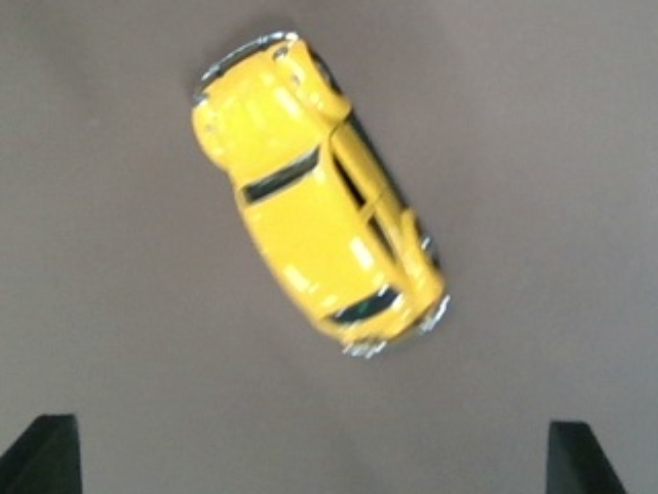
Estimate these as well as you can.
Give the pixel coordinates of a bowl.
I can't answer that: there isn't a bowl in the photo.

